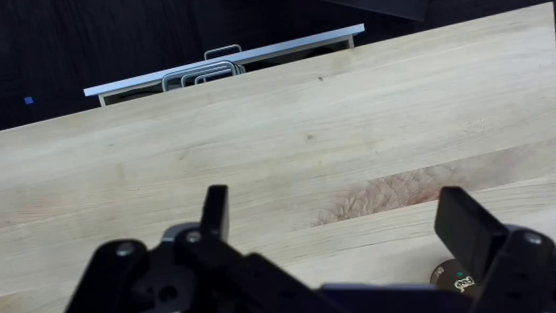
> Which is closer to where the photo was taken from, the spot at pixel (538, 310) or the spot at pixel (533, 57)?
Weighing the spot at pixel (538, 310) against the spot at pixel (533, 57) for camera distance, the nearer is the spot at pixel (538, 310).
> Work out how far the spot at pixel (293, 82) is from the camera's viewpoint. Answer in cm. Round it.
In camera coordinates, the spot at pixel (293, 82) has a depth of 43 cm.
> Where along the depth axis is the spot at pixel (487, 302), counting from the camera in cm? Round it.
The camera is separated from the spot at pixel (487, 302) by 8 cm.
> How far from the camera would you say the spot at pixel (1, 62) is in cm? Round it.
The spot at pixel (1, 62) lies at roughly 124 cm from the camera.
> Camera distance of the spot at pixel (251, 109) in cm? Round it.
The distance from the camera to the spot at pixel (251, 109) is 44 cm.
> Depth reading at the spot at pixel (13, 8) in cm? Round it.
In this image, the depth of the spot at pixel (13, 8) is roughly 121 cm.
